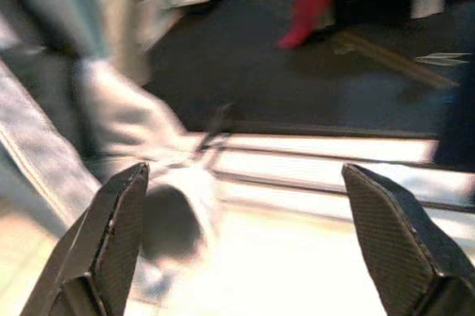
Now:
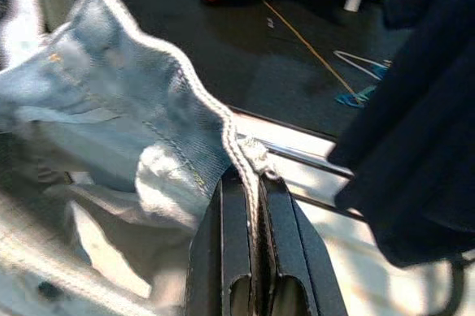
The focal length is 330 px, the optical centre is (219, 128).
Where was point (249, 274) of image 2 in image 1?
on the gripper
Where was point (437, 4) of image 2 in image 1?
out of view
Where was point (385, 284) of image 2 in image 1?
out of view
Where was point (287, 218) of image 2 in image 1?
on the gripper
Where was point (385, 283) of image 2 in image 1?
out of view
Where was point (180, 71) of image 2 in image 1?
moved
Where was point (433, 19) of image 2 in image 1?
out of view
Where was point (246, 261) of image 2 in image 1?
on the gripper
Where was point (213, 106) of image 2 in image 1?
moved
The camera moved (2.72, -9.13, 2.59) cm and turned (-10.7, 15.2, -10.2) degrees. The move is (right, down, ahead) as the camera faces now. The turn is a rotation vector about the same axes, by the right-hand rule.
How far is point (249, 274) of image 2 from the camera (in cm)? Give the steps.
In image 1: it moves with the camera, so can't triangulate
Depth ~ 6.5 cm
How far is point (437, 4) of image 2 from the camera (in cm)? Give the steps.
In image 1: out of view, so can't triangulate
Depth ~ 43.7 cm
